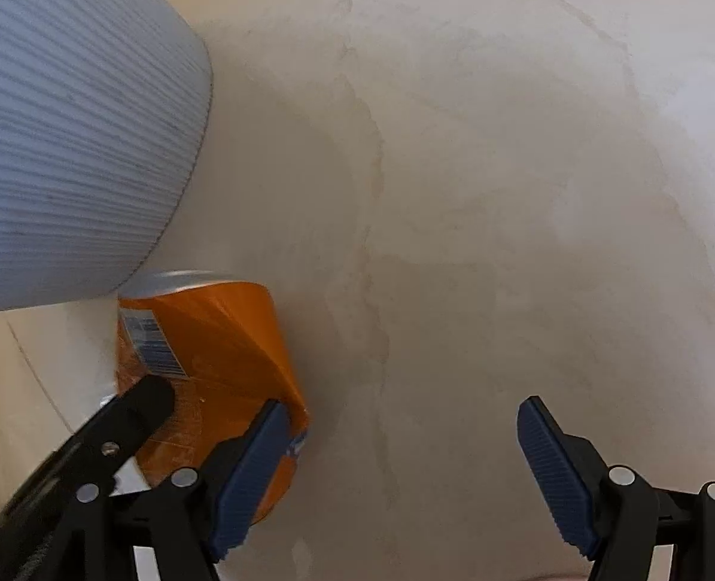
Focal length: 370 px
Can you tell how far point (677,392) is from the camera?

11.1 cm

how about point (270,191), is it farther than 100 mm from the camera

yes

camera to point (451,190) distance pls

13.9 cm

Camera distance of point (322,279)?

14.9 cm

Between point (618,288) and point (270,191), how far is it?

15.2 cm

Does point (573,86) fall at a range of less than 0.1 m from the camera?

no

